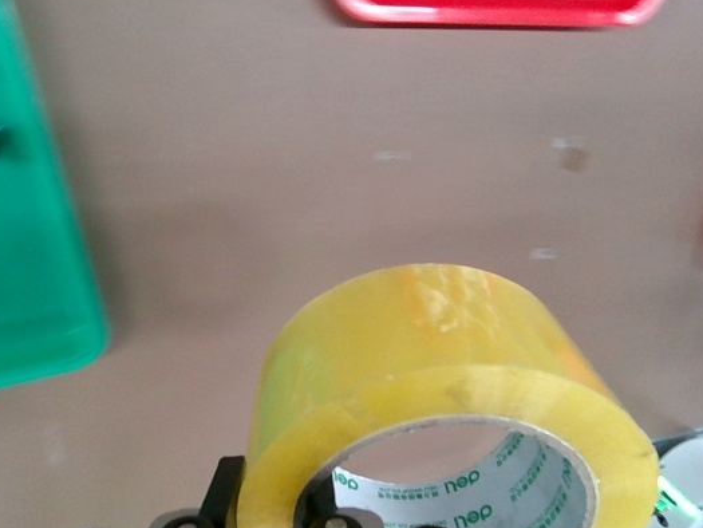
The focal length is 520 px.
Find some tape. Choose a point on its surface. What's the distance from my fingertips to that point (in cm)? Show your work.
Where the fingertips would meet: pixel (275, 486), depth ≈ 16.4 cm
Tape: pixel (403, 350), depth ≈ 11.6 cm
Forward = object depth − fingertip depth = 11.6 − 16.4 = -4.8 cm
Right of the fingertips ≈ 3.2 cm
Down from the fingertips ≈ -4.9 cm
Distance = √(forward² + right² + down²) = √((-4.8)² + 3.2² + (-4.9)²) = 7.6 cm
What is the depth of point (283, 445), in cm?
12.1
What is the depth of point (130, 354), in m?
0.513
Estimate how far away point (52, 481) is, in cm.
54.9
